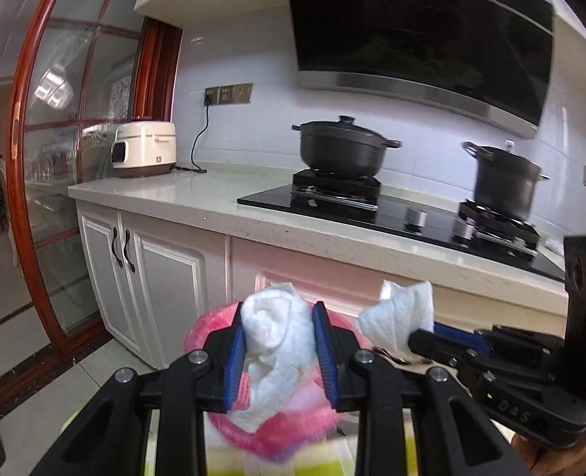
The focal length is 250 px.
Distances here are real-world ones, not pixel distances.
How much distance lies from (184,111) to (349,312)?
3.906ft

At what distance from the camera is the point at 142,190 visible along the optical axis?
58.5 cm

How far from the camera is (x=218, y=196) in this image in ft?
1.78

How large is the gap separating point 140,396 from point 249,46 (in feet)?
4.01

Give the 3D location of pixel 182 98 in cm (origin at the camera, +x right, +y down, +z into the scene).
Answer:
(-55.1, -72.0, 104.5)

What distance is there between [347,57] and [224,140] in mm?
642

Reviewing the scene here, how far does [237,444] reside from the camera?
21.9cm

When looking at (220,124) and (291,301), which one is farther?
(220,124)

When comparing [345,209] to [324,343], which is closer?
[324,343]

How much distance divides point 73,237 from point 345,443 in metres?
1.28

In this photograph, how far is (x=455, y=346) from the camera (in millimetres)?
124

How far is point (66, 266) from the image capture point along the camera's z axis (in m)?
0.81

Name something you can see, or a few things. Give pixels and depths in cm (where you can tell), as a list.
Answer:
- rice cooker (145,149): 79.8 cm
- bin (200,332)
- red-framed glass door (62,183)
- crumpled white paper towel (278,346): 9.6 cm
- pale countertop (184,192)

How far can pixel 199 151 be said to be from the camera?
109.3 cm

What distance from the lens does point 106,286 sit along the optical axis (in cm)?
74.8

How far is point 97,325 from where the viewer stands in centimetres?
95.7

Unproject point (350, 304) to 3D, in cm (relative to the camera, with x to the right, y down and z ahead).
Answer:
(10.1, 11.6, 42.1)

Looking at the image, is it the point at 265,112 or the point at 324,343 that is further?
the point at 265,112
